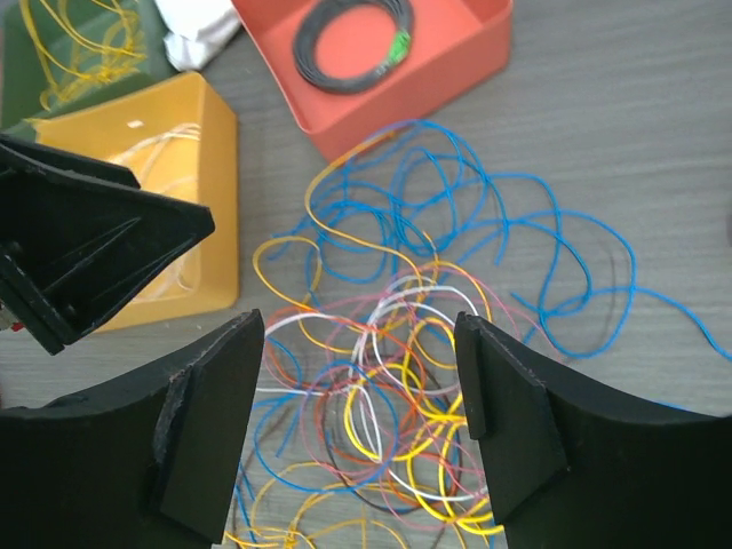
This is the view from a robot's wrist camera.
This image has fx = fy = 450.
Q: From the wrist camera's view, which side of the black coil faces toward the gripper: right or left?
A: Right
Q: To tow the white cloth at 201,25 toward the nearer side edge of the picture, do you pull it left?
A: Yes
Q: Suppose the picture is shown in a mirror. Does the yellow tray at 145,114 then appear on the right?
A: Yes
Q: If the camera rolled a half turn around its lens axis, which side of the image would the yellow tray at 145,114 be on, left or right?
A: Right
